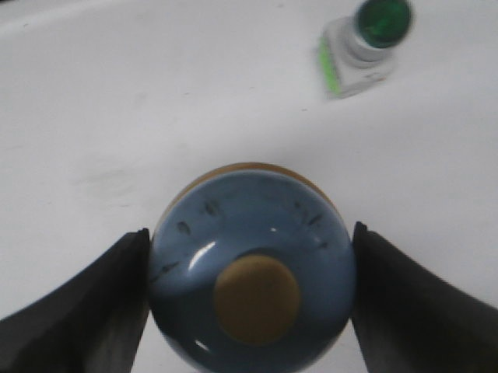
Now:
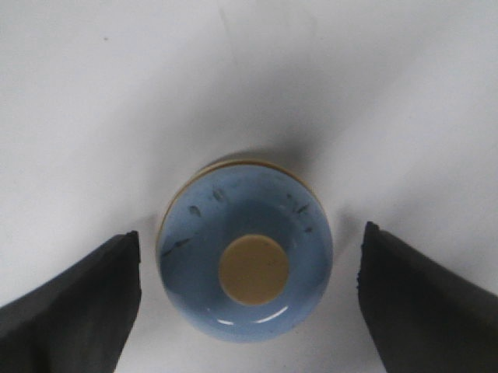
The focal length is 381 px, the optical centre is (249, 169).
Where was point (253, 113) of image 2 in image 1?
out of view
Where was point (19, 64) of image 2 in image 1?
[470, 57]
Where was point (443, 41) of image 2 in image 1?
out of view
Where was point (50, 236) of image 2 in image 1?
[452, 151]
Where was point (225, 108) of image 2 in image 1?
out of view
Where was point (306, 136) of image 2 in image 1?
out of view
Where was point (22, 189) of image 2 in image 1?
[447, 120]
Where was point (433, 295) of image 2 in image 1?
on the gripper
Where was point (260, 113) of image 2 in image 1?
out of view
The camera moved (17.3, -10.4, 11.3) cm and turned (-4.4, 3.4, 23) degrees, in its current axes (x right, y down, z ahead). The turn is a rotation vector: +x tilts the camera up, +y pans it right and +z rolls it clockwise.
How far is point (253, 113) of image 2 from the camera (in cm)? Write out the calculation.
Same point in image 1: out of view, so can't triangulate
Estimated depth ≈ 14.8 cm
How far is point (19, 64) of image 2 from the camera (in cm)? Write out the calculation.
Same point in image 1: (470, 57)
Lens distortion: small
Corrected for the turn = (470, 57) rotated by (4.4, -3.4, -23) degrees = (382, -46)
Disparity in x = 382 − 19 = 363 px
Pixels from centre = 382 − 249 = 133 px
Depth = (focal length × move right − pixels from centre × move ahead) / disparity = (381 × 17.3 − 133 × 11.3) / 363 = (6591.3 − 1502.9) / 363 = 5088.4 / 363 = 14.0 cm
